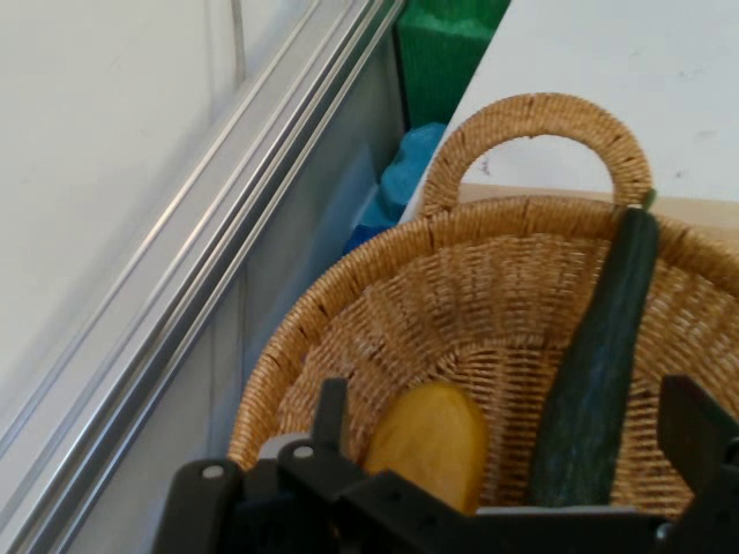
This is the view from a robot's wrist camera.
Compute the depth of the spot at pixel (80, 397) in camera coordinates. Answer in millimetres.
Around 446 mm.
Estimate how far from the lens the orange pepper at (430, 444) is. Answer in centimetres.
Looks like 30.1 cm.
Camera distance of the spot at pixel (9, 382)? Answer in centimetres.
Maybe 45.7 cm.
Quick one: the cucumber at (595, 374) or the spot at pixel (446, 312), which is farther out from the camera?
My answer is the spot at pixel (446, 312).
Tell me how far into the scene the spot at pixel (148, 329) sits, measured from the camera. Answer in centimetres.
It's roughly 46.7 cm from the lens.
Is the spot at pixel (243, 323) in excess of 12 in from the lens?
Yes
